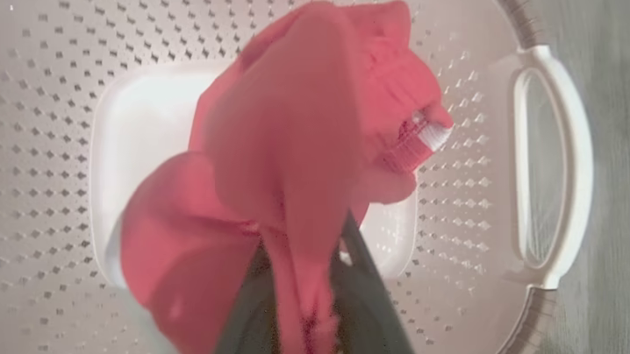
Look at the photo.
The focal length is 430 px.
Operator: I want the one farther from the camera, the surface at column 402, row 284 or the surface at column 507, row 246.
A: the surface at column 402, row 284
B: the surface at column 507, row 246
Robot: A
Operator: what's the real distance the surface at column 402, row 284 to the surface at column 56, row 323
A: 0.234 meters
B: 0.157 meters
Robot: A
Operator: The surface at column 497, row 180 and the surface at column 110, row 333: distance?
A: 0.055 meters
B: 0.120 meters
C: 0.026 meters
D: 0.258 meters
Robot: D
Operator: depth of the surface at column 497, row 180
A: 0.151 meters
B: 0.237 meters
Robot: B
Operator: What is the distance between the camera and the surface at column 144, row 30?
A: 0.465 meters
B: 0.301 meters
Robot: B
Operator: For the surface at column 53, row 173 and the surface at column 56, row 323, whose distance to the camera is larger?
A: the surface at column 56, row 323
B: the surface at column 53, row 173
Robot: B
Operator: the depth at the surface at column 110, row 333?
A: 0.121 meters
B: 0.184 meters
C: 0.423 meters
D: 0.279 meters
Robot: D
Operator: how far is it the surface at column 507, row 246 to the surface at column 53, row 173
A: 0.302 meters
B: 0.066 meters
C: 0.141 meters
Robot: A
